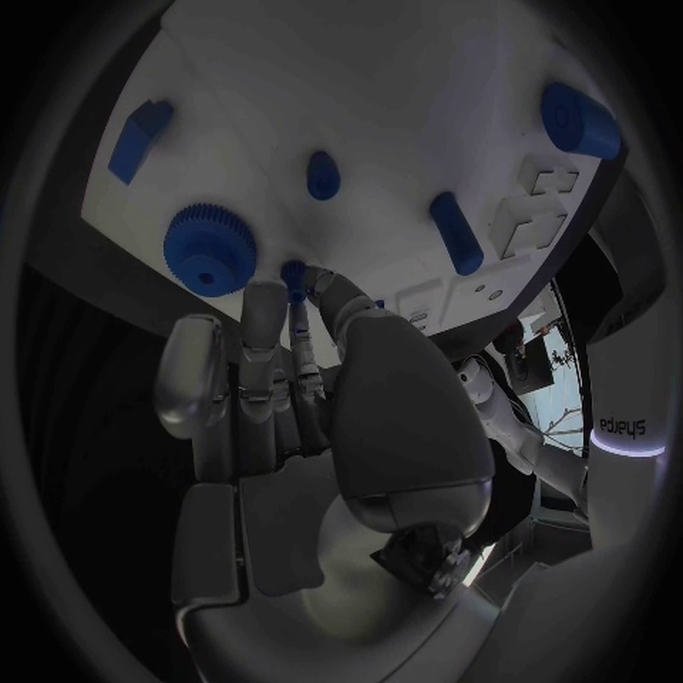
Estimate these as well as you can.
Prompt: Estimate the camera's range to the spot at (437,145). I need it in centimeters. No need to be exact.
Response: I'd estimate 6 centimeters.

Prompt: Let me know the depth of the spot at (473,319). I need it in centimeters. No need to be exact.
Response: Maybe 29 centimeters.

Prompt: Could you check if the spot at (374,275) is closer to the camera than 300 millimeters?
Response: yes

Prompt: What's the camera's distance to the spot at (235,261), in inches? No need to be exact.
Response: 4 inches, roughly.

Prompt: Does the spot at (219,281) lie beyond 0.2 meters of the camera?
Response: no

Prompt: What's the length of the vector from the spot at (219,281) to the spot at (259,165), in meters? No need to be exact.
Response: I get 0.07 meters.

